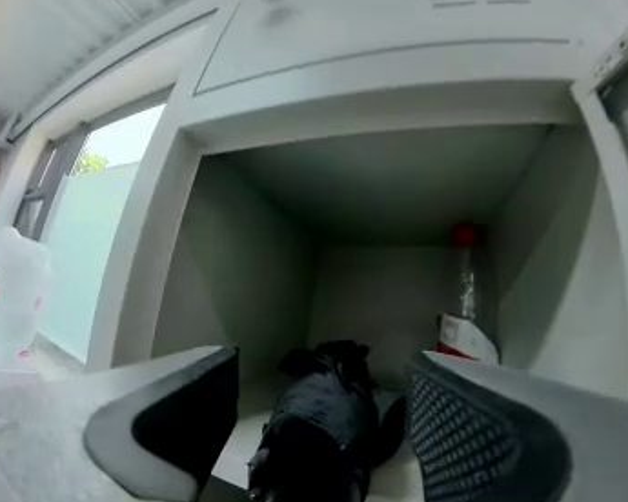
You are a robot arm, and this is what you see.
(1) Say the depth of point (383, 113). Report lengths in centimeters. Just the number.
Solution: 13.4
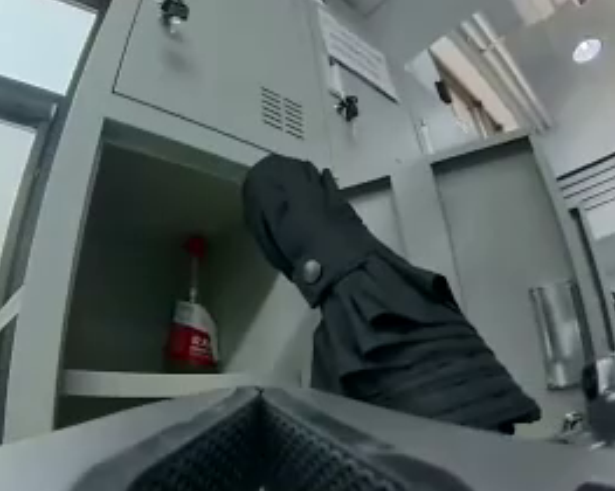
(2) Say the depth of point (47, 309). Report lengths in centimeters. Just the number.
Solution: 19.3
